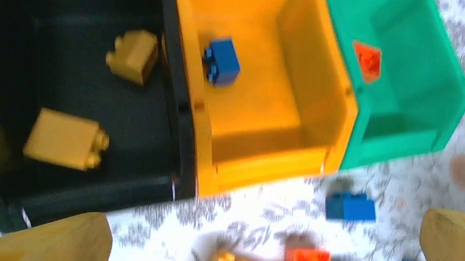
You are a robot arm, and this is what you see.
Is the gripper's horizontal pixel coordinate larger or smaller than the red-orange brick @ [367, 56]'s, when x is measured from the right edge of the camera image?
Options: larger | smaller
larger
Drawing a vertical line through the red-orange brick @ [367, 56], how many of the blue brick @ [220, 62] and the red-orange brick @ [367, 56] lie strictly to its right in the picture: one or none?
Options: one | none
none
